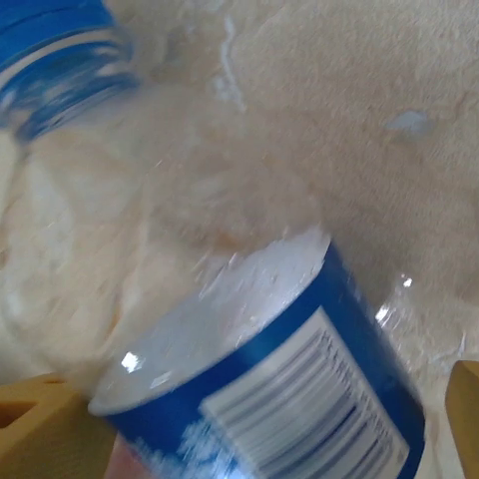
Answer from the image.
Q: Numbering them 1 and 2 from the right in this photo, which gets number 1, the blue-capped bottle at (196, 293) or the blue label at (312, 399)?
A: the blue label
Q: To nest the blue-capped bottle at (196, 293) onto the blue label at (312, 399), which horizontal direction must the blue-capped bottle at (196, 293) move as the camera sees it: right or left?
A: right
